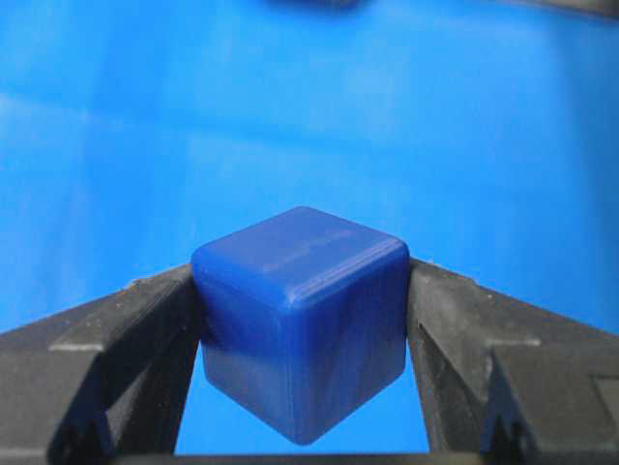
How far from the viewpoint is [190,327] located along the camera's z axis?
0.143m

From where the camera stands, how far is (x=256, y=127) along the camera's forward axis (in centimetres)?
53.2

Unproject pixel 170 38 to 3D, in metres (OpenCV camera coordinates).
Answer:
(-0.121, -0.181, 0.564)

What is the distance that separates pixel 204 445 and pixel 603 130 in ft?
1.499

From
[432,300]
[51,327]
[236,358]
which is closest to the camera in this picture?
[51,327]

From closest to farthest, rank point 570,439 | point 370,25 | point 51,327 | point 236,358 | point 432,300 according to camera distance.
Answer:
point 570,439 → point 51,327 → point 432,300 → point 236,358 → point 370,25

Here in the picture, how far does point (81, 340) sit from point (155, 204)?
40.0 centimetres

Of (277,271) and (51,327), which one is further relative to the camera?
(277,271)

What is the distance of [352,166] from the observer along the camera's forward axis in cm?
52.8

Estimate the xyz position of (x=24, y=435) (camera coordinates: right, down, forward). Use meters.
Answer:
(-0.035, 0.024, 0.077)

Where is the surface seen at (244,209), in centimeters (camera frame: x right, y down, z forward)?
(-4.8, -2.4, 49.2)

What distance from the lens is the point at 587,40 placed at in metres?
0.650

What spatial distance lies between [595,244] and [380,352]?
0.443 meters

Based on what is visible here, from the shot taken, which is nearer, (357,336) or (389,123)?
(357,336)

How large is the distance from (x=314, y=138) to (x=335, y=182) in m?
0.047

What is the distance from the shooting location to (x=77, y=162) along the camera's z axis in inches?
19.24

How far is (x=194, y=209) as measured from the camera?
48.5 centimetres

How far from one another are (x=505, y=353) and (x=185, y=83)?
49.7 centimetres

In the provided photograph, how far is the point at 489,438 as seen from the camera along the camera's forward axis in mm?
97

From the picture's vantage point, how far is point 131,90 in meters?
0.530

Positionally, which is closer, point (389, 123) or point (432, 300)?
point (432, 300)

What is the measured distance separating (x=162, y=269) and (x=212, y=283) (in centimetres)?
33.2

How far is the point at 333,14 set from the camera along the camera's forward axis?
0.612m
